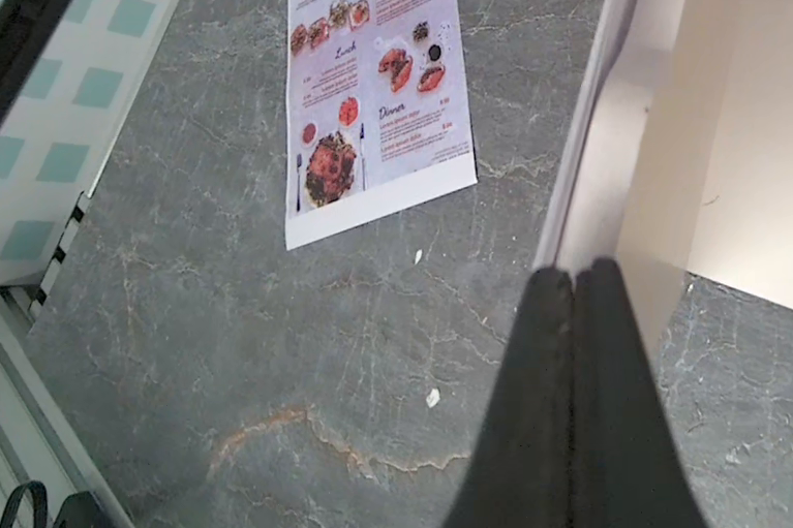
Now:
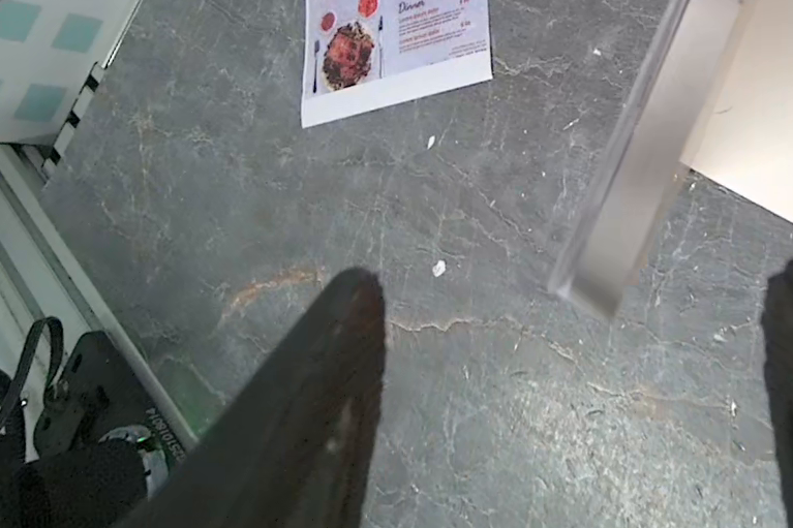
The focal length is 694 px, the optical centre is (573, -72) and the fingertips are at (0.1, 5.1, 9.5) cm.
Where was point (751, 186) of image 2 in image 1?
[751, 282]
